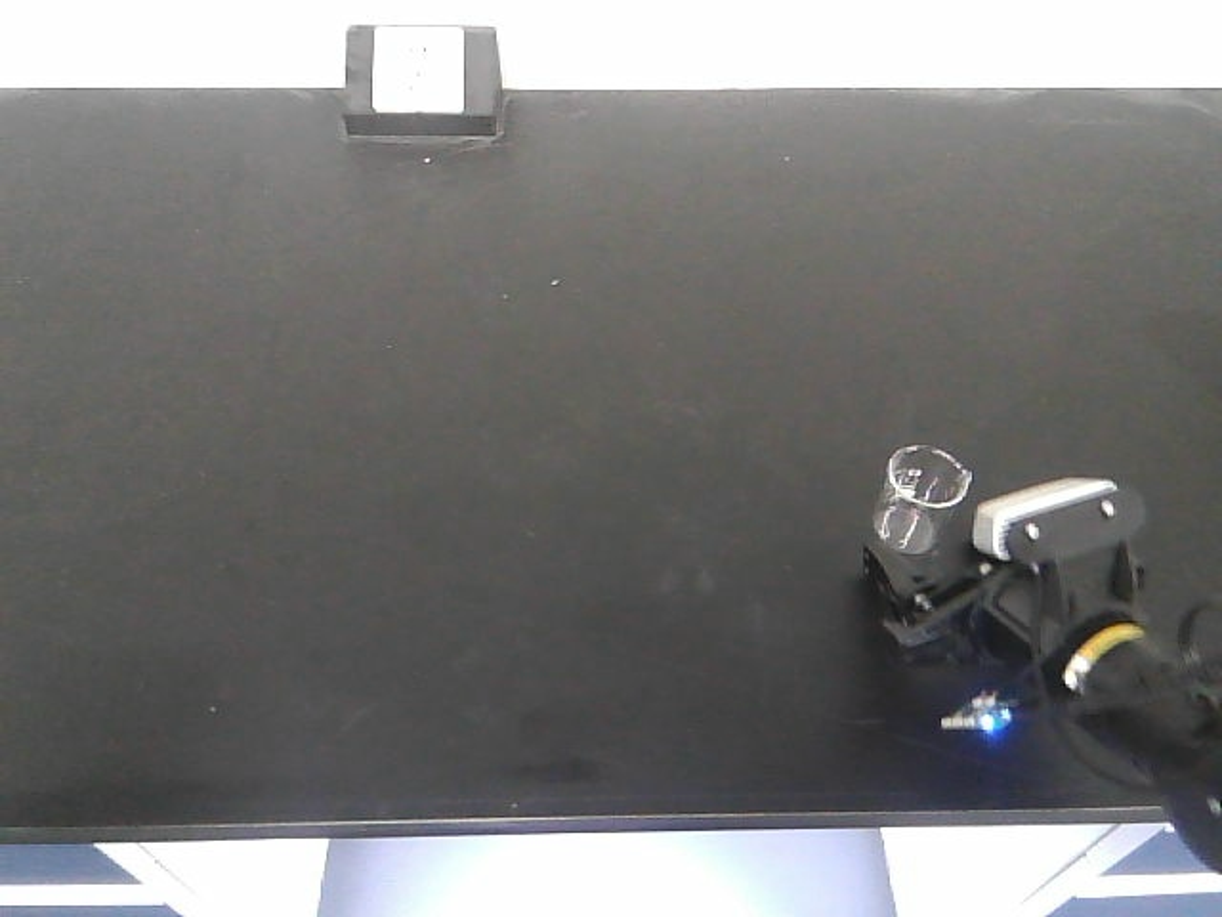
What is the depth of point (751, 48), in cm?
96.2
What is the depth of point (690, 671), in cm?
56.0
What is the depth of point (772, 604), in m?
0.59
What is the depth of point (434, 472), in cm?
65.4
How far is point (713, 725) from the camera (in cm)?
53.9
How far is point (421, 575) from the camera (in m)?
0.60
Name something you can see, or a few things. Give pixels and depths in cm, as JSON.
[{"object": "small clear glass beaker", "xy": [923, 482], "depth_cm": 61.7}]
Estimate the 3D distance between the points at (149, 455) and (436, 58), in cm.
48.9
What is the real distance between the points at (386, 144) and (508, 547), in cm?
50.0
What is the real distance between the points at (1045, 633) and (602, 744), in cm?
24.4
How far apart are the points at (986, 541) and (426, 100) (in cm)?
69.0
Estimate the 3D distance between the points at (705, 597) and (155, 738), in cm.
33.1
